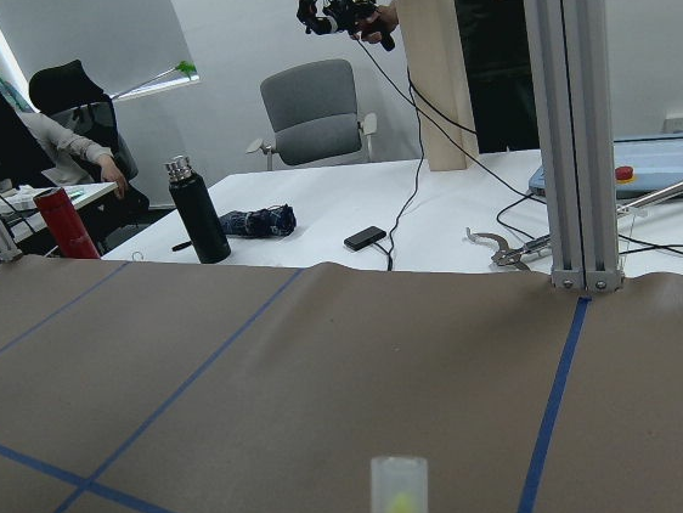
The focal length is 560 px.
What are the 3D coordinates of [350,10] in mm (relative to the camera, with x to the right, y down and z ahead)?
(23, -610, 1396)

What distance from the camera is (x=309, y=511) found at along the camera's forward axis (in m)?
0.447

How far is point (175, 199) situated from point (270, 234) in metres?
0.213

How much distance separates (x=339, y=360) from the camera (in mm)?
609

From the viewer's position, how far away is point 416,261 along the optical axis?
97.1 cm

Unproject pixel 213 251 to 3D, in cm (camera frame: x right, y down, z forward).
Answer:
(-27.1, -1.1, 119.3)

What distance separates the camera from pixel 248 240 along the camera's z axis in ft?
4.136

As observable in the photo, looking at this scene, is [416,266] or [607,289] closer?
[607,289]

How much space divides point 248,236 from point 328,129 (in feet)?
4.638

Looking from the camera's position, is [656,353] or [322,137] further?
[322,137]

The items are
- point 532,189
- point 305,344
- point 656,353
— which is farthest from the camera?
point 532,189

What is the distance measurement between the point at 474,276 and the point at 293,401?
26.9 centimetres

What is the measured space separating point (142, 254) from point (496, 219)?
32.65 inches

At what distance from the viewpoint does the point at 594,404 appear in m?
0.461

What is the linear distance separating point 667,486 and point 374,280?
0.425m

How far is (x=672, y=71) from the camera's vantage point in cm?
210.8

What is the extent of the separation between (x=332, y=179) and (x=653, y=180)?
2.546 feet

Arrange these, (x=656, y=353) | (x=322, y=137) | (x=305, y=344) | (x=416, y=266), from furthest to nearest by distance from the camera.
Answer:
(x=322, y=137)
(x=416, y=266)
(x=305, y=344)
(x=656, y=353)

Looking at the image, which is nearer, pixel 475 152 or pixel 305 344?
pixel 305 344

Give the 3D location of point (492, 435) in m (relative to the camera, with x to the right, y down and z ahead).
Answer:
(0.126, 0.149, 0.461)

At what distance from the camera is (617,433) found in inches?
16.92

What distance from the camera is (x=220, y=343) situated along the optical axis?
2.330 ft

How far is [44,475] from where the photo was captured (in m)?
0.577
